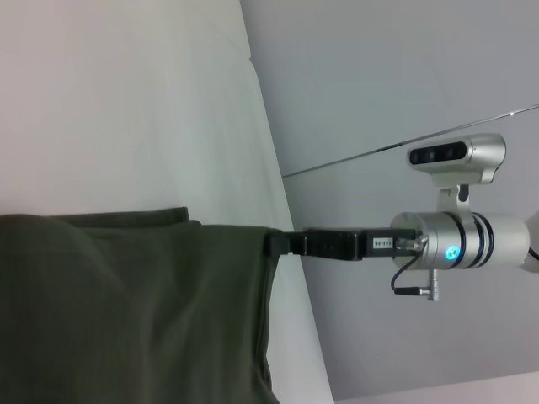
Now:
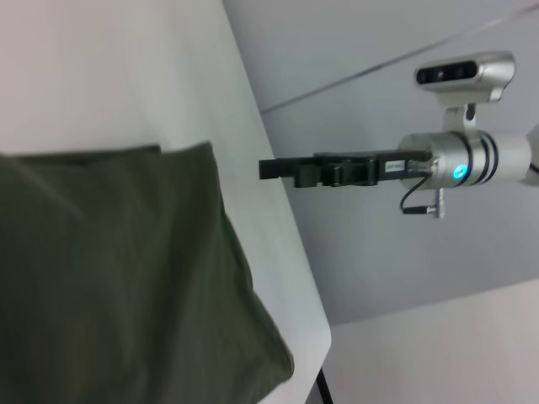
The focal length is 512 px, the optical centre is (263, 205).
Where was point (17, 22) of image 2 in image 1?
[77, 87]
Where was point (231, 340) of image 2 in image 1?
out of view
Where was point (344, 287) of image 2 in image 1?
[350, 359]
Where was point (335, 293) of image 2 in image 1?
[341, 364]
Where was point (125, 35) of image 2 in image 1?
[168, 102]
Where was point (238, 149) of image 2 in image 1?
[259, 212]
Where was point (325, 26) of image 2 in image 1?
[350, 104]
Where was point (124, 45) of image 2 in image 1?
[166, 111]
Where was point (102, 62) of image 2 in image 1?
[145, 126]
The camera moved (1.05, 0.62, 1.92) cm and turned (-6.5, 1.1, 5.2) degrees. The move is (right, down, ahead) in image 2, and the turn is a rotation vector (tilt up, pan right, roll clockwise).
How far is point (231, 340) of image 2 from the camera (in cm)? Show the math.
Match in image 1: out of view, so can't triangulate
Estimated depth ≈ 38.0 cm
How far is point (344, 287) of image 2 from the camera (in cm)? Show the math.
Match in image 1: (350, 359)
Lens distortion: small
With the camera's turn undone = (350, 359) rotated by (6.5, -1.1, -5.2) degrees = (348, 289)
Parallax in x = 348 − 344 = 4 px, too small to triangulate
Estimated depth ≈ 85.5 cm
